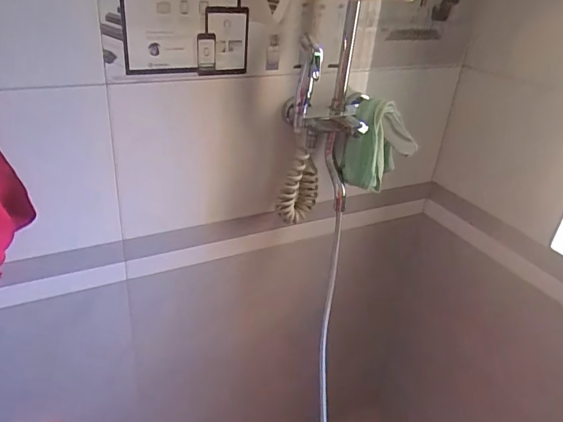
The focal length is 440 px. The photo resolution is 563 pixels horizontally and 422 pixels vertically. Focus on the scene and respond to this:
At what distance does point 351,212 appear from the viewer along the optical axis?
113.0 cm

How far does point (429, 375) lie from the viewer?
135.7cm

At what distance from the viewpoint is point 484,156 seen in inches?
44.85

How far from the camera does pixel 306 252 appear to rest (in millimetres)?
1094

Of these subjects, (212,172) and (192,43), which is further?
(212,172)

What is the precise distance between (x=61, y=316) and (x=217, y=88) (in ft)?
1.734

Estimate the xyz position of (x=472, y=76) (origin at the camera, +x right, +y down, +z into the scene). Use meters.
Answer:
(0.430, -0.305, 1.008)

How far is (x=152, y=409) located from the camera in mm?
1046

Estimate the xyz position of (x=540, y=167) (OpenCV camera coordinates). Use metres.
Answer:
(0.627, -0.107, 1.095)

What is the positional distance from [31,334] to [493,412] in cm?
117.5

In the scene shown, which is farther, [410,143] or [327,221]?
[327,221]

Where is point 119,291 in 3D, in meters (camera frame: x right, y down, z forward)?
(-0.324, 0.161, 0.870)

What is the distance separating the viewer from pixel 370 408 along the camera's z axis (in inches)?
56.05

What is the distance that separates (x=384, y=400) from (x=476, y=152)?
31.72 inches

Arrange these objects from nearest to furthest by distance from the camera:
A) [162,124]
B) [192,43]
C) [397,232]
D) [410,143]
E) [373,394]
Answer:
[192,43] → [162,124] → [410,143] → [397,232] → [373,394]

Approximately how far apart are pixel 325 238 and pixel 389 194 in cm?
20.3

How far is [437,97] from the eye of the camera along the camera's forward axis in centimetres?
103.8

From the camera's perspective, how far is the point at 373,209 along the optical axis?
1141mm

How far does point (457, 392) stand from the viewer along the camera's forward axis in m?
1.309

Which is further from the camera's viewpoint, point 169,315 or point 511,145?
point 511,145

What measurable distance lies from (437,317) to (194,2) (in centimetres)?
108.2

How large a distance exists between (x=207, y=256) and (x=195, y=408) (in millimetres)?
441

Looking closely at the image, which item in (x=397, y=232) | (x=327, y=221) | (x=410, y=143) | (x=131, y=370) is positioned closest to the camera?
(x=410, y=143)
